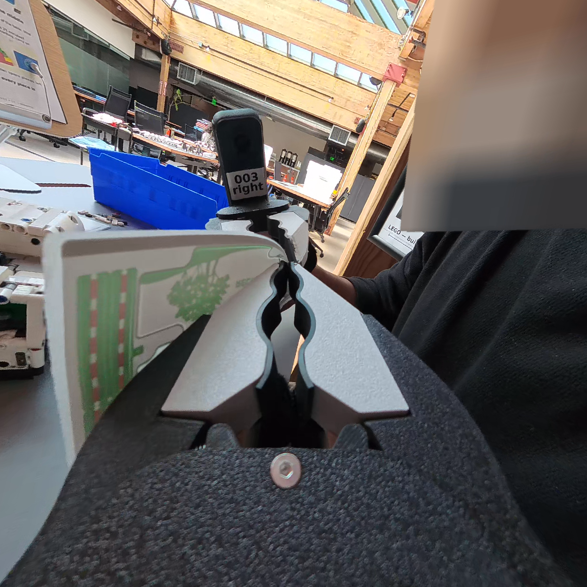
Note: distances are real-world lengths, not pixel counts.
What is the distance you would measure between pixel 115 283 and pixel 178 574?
0.209 ft

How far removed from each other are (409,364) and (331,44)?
6015 mm

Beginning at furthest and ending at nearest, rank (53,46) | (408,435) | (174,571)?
(53,46) → (408,435) → (174,571)

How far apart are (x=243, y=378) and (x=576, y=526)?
18.5cm

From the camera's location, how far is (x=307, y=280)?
0.384ft

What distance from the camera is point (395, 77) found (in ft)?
14.235

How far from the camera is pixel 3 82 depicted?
1.265 ft

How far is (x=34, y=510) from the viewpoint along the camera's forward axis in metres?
0.135

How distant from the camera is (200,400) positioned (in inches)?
2.61

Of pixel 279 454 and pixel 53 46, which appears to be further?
pixel 53 46

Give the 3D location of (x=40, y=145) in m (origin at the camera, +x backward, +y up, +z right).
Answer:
(-3.473, 2.036, -3.486)

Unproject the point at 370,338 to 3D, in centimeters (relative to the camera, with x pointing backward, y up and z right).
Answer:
(-8.7, -1.5, 2.6)

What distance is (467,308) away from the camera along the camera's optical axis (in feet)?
0.754

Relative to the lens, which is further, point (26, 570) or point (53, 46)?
point (53, 46)

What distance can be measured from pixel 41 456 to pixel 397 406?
8.45 inches

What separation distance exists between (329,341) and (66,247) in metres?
0.074

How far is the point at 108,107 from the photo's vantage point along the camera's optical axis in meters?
3.828

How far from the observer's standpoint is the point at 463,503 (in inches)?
1.89

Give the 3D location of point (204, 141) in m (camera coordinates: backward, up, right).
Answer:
(-4.026, 2.395, -1.415)

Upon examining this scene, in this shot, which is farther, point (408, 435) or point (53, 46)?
point (53, 46)

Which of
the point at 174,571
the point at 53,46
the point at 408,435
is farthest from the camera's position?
the point at 53,46

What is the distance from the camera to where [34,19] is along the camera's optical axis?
426 mm

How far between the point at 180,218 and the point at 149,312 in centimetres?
49.4
